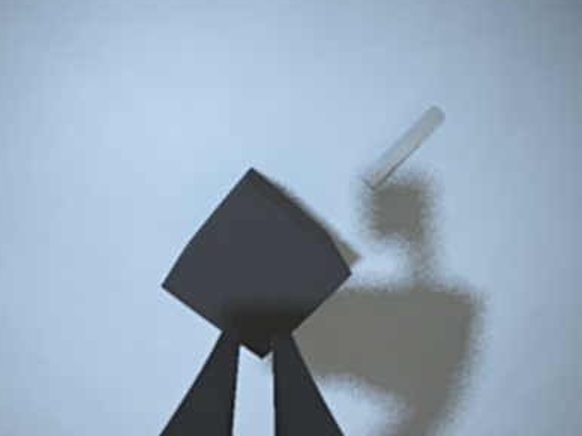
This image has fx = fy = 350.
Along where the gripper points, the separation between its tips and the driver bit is 2 inches.
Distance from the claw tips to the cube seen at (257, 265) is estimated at 1 inch.
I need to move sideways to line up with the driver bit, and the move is 3 inches to the right.
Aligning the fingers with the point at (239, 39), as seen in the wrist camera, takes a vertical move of 5 inches up.
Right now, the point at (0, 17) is 9 inches from the gripper tips.
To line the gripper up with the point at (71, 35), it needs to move 4 inches to the left.
